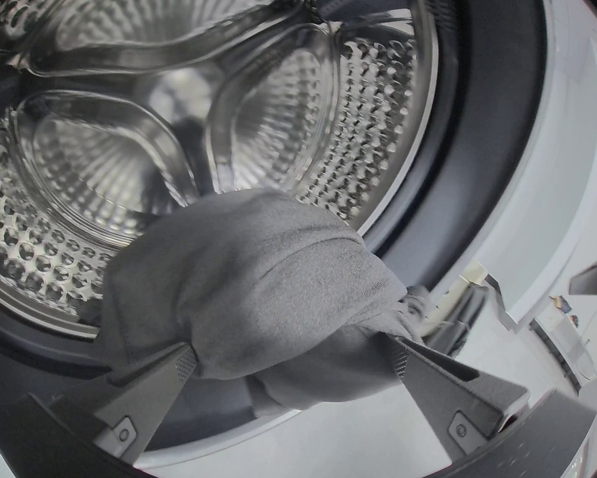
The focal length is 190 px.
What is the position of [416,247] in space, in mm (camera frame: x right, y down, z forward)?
(86, 6, 126)

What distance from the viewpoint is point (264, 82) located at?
8.84 inches

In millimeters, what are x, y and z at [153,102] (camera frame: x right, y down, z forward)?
(-177, -172, 166)

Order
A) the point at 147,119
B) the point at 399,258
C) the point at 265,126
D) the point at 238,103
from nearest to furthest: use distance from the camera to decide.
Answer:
the point at 399,258
the point at 147,119
the point at 238,103
the point at 265,126

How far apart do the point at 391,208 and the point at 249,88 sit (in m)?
0.24

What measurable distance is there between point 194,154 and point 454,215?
0.982 feet

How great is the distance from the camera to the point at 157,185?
0.767ft

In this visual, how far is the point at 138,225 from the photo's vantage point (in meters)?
0.24

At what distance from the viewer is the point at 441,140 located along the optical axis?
108mm

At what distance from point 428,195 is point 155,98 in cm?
30.6

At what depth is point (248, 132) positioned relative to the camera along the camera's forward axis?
26.0 centimetres

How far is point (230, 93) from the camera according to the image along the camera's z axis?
0.21 metres

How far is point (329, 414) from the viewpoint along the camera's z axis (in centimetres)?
34.0

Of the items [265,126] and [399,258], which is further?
[265,126]

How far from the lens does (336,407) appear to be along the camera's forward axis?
1.182 feet

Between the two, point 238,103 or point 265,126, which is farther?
point 265,126

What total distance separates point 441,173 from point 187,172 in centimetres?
29.7
